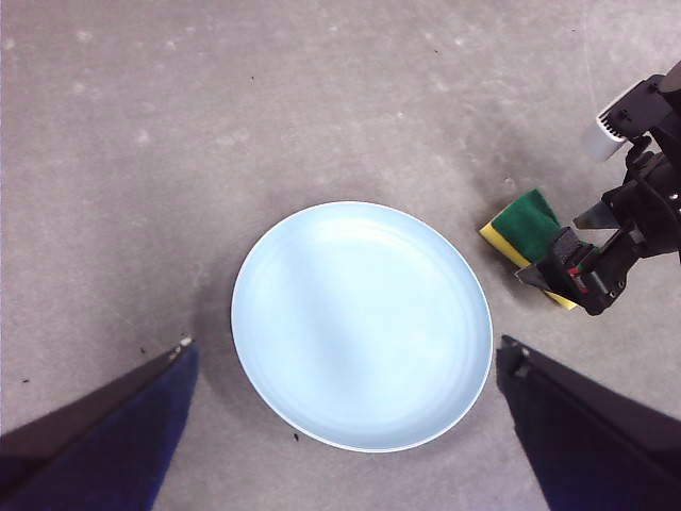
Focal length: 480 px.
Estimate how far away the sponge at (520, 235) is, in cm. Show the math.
Actual size ≈ 6.1 cm
Edge pixels: (501, 252), (551, 208)
Size in the image = sqrt((551 - 501)^2 + (252 - 208)^2) = 67 px
Depth = focal length * actual size / size in the image = 480 * 6.1 / 67 = 43.7 cm
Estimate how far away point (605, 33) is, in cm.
69.2
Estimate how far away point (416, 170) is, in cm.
48.8
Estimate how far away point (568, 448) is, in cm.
8.0
